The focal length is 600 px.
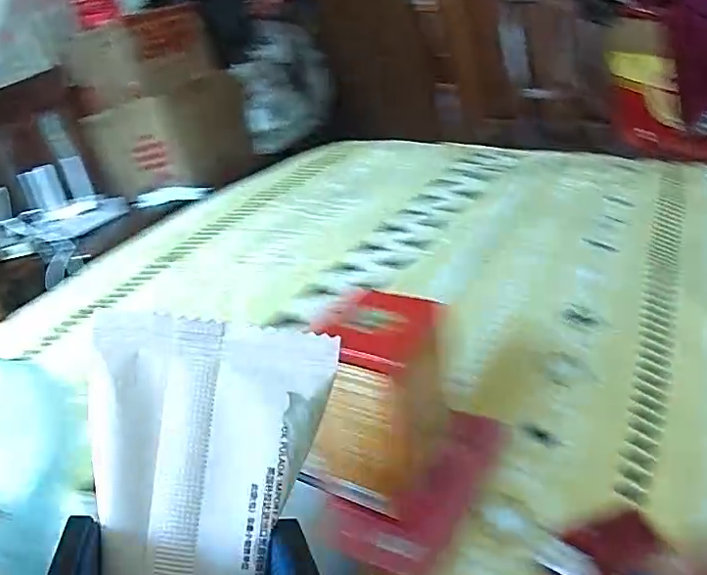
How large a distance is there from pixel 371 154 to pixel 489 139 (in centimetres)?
90.4

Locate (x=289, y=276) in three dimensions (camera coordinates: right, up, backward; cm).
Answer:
(-8.5, 1.5, -81.2)

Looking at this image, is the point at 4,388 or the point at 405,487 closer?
the point at 405,487

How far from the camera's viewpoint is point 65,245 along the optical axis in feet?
4.74

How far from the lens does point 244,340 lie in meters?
0.11

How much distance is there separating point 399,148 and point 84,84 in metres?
1.08

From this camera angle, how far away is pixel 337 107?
280.5 centimetres

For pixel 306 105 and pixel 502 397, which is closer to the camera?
pixel 502 397

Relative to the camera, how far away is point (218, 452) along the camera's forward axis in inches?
4.16

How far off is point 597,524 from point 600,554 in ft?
0.11

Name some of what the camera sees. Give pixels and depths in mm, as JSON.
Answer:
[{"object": "white wrapper", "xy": [200, 476], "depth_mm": 105}]

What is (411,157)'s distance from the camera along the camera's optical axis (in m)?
1.27

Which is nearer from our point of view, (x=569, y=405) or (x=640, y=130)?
(x=569, y=405)

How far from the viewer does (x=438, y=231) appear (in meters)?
0.90

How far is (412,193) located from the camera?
1068mm

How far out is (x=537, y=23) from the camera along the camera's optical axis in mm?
1803

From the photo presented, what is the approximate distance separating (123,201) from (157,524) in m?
1.81

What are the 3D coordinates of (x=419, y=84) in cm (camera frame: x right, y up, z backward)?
(31.2, 84.1, -242.0)
